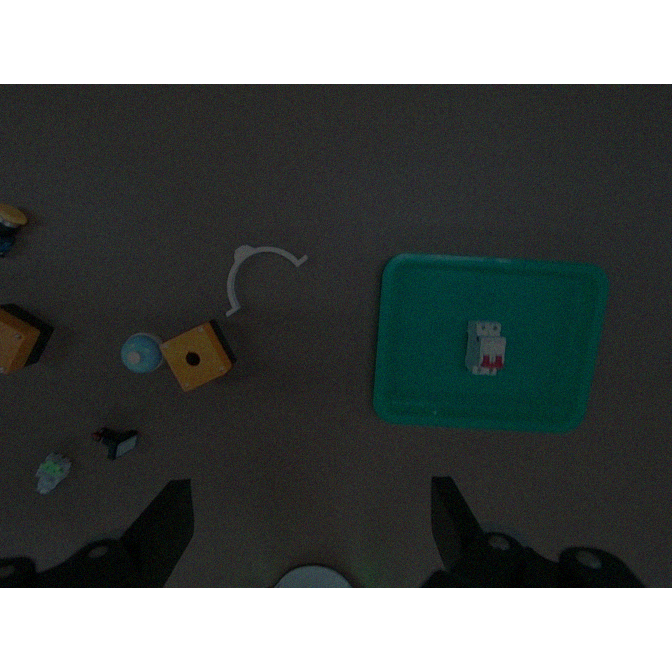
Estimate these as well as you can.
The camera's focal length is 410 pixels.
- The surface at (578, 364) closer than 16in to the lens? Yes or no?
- No
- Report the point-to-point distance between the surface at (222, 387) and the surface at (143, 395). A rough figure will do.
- A string stretched from the surface at (222, 387) to the surface at (143, 395) would measure 5in.
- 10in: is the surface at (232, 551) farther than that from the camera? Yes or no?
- Yes
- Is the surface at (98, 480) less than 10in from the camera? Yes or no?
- No
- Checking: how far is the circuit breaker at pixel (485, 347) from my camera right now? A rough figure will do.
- The camera depth at the circuit breaker at pixel (485, 347) is 22in.
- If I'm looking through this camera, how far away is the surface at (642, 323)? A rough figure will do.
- The surface at (642, 323) is at a depth of 25in.
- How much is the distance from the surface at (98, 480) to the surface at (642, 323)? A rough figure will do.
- The actual distance between the surface at (98, 480) and the surface at (642, 323) is close to 37in.
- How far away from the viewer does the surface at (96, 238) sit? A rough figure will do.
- Seen from the camera, the surface at (96, 238) lies at a depth of 24in.
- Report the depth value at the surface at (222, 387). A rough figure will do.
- From the lens, the surface at (222, 387) is about 26in away.
